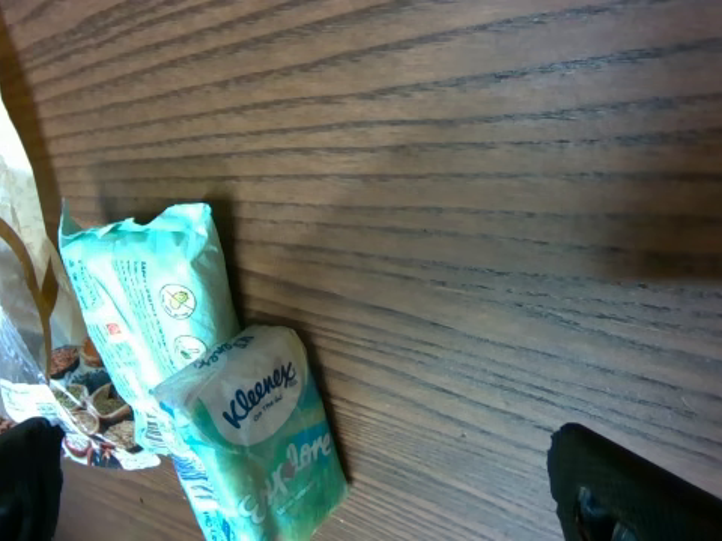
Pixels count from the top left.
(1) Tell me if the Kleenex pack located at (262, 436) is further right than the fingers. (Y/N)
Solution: N
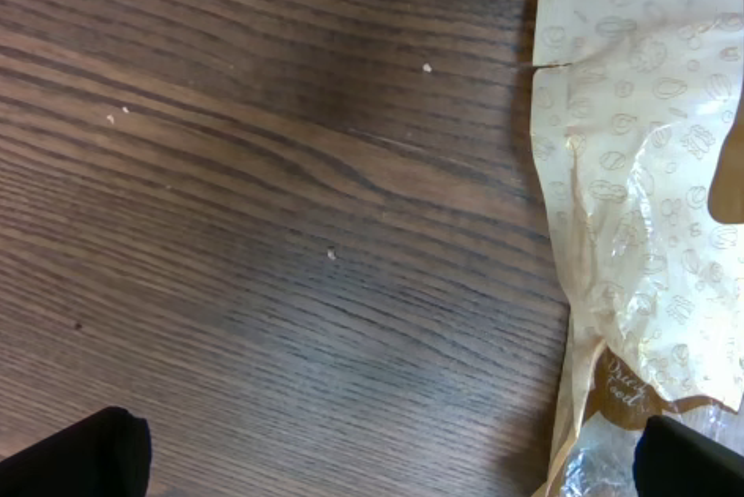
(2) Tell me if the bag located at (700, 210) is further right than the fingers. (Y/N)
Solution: Y
